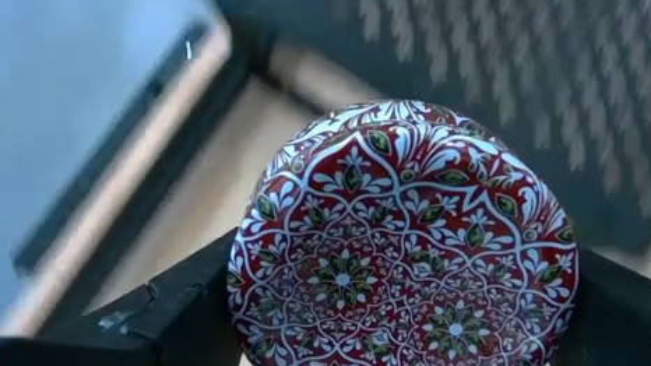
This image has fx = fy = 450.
Estimate the camera's range to the spot at (x=613, y=349). Write numbers in words.
seven centimetres
Report the depth value at the spot at (x=623, y=303). Write numbers in words.
seven centimetres
Quick one: depth of the spot at (x=425, y=348)? Write numbers in words.
eight centimetres
Is it the spot at (x=83, y=49) or the spot at (x=458, y=185) that's farther from the camera?
the spot at (x=83, y=49)
For this image, determine the depth of the spot at (x=542, y=308). Write numbers in words.
eight centimetres
